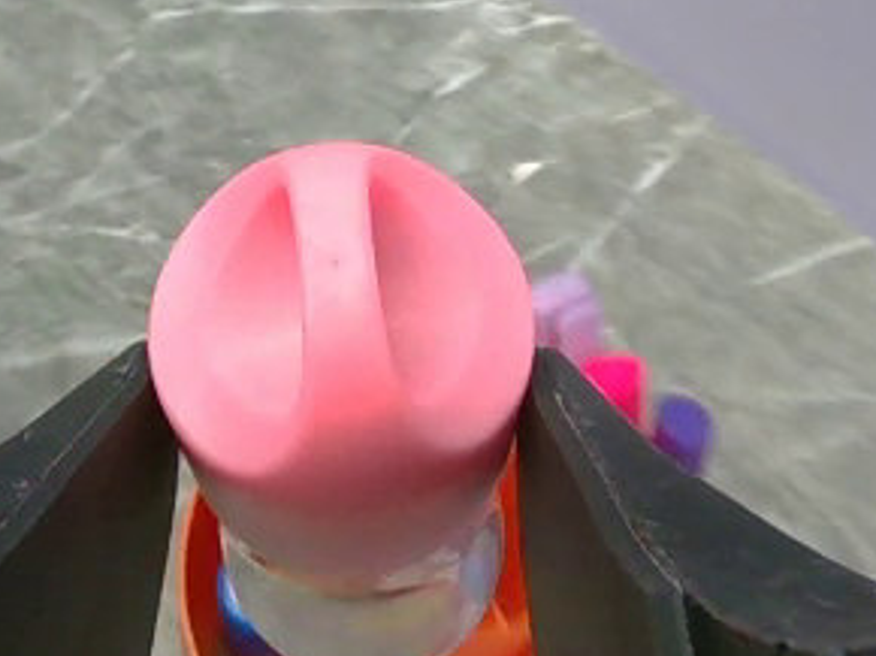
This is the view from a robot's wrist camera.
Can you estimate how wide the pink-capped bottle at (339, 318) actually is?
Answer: The pink-capped bottle at (339, 318) measures 1.5 inches across.
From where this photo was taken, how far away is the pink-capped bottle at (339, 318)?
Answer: The pink-capped bottle at (339, 318) is at a depth of 4.5 inches.
